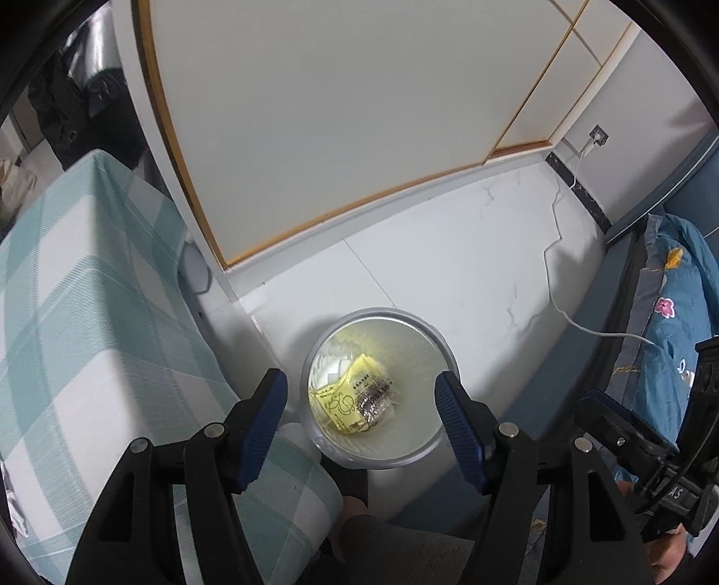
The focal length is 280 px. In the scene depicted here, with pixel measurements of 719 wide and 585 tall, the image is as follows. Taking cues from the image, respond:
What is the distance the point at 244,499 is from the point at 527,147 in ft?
4.285

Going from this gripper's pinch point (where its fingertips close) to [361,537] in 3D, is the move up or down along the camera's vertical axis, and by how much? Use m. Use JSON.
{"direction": "down", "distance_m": 0.243}

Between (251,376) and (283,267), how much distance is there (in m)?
0.239

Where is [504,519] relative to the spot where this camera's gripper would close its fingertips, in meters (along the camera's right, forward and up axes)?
(0.032, -0.090, -0.012)

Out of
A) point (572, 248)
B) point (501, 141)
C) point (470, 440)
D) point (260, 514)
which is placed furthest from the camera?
point (572, 248)

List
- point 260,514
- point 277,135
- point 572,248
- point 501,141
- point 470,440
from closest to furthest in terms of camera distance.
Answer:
point 470,440
point 260,514
point 277,135
point 501,141
point 572,248

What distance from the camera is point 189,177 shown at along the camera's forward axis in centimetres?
24.5

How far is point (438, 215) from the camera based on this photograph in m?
0.742

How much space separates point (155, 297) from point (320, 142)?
285mm

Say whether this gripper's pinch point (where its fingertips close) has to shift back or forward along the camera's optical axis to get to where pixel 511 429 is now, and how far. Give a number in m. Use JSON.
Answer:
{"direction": "back", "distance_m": 0.059}

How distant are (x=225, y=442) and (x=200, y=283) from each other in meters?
0.515

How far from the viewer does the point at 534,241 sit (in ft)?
2.621

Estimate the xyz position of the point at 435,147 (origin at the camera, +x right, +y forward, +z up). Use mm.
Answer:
(163, 505, 339)

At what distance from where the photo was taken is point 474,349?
0.615 m

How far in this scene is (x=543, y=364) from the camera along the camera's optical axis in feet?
1.938

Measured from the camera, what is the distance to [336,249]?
0.643m

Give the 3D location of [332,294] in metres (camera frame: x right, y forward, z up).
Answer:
(-0.057, 0.603, 0.026)

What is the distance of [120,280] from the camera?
146mm

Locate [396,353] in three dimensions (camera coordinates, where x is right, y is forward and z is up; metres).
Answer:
(0.064, 0.469, -0.080)

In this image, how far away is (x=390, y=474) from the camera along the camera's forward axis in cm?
48.3

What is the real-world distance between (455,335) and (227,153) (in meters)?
0.578

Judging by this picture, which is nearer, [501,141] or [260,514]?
[260,514]

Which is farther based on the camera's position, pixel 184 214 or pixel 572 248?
pixel 572 248

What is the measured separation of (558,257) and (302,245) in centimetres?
87.8

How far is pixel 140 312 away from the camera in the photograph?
16.2cm

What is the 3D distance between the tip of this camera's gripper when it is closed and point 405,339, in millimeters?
289

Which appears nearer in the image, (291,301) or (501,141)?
(291,301)
